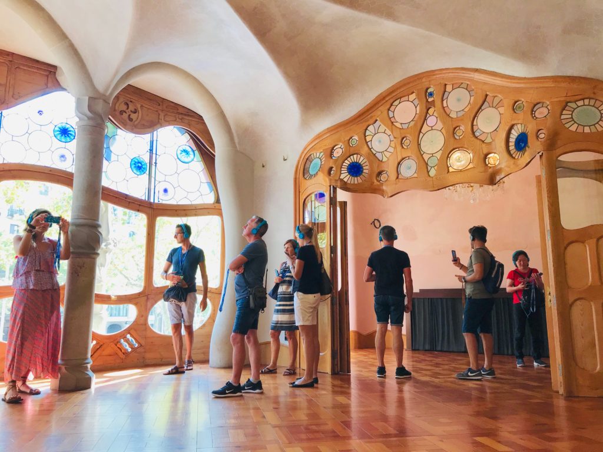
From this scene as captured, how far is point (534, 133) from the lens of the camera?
4.38 metres

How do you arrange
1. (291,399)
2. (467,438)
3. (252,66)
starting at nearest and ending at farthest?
(467,438)
(291,399)
(252,66)

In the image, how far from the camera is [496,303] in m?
7.52

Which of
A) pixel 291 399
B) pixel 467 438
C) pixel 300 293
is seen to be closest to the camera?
pixel 467 438

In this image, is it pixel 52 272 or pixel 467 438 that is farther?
pixel 52 272

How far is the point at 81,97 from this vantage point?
4664 millimetres

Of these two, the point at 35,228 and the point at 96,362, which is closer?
the point at 35,228

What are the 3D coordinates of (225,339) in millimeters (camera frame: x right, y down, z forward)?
(-937, 1404, 6004)

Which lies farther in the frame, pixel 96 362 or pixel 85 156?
pixel 96 362

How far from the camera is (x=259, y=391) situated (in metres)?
4.00

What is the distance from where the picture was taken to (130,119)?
20.8 feet

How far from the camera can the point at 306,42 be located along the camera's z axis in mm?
5223

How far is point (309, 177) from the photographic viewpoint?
6.02 meters

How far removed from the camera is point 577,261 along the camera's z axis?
4043mm

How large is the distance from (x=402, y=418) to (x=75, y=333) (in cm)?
302

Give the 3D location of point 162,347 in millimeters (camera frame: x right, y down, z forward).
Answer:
(-1825, 1600, 6379)

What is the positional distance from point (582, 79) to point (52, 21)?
486 cm

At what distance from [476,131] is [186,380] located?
12.5 ft

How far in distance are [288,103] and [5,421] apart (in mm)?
4356

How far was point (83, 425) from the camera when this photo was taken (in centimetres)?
296

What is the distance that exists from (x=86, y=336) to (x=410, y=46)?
4.27m

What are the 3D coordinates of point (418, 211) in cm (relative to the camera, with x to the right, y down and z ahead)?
(211, -26, 869)

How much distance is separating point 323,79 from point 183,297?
9.77 ft
